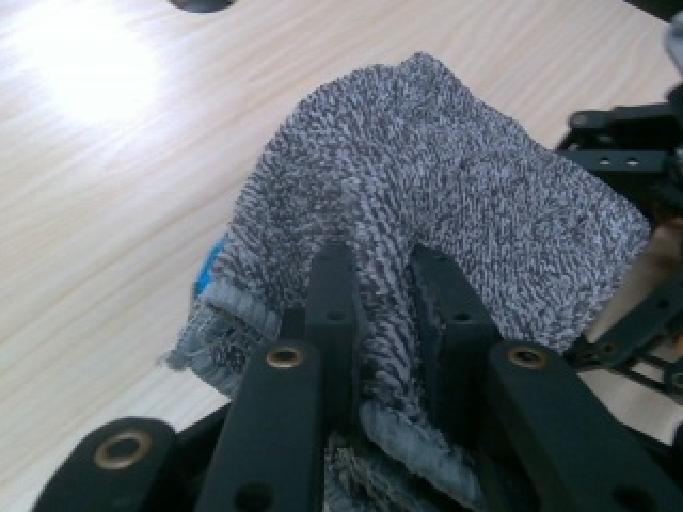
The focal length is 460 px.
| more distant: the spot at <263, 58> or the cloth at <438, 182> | the spot at <263, 58> |
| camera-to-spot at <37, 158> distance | 23.5 cm |
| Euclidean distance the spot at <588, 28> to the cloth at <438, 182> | 32.0 cm |
